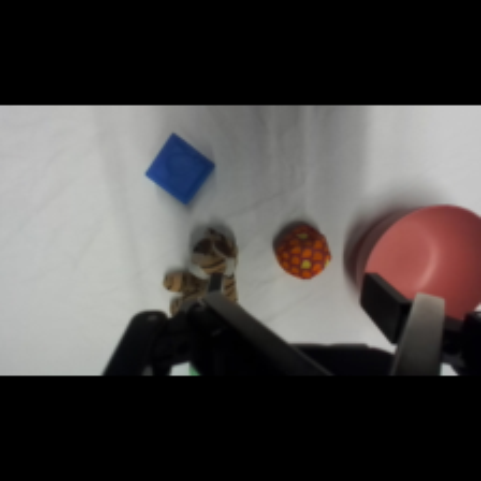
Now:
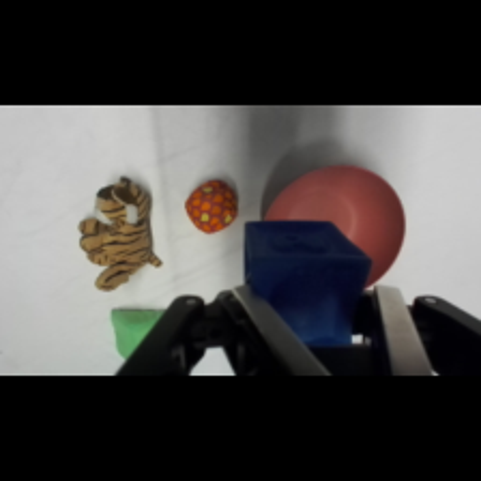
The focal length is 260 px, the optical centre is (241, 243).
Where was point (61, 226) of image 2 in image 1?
[139, 282]
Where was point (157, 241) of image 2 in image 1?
[240, 288]
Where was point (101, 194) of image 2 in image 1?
[199, 248]
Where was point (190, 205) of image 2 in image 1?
[286, 252]
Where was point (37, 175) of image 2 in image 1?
[118, 232]
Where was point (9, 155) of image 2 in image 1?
[90, 215]
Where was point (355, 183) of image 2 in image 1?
[440, 218]
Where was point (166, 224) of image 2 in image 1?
[249, 271]
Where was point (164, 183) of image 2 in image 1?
[248, 231]
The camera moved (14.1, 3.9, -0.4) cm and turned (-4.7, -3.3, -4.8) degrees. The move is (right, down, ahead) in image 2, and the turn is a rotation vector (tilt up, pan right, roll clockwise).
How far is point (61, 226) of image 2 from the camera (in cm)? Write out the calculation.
Match in image 1: (139, 282)
Lens distortion: small
Corrected for the turn = (139, 282) rotated by (4.7, 3.3, 4.8) degrees = (155, 252)
Shift in x = 155 − 61 = 94 px
Pixels from centre = 155 − 241 = -86 px
Depth = (focal length × move right − pixels from centre × move ahead) ÷ shift = (260 × 14.1 − (-86) × (-0.4)) ÷ 94 = (3666 − 34.4) ÷ 94 = 3631.6 ÷ 94 = 38.6 cm
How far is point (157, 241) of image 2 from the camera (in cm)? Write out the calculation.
Match in image 1: (240, 288)
Lens distortion: small
Corrected for the turn = (240, 288) rotated by (4.7, 3.3, 4.8) degrees = (252, 267)
Shift in x = 252 − 157 = 95 px
Pixels from centre = 252 − 241 = 11 px
Depth = (focal length × move right − pixels from centre × move ahead) ÷ shift = (260 × 14.1 − 11 × (-0.4)) ÷ 95 = (3666 − (-4.4)) ÷ 95 = 3670.4 ÷ 95 = 38.6 cm
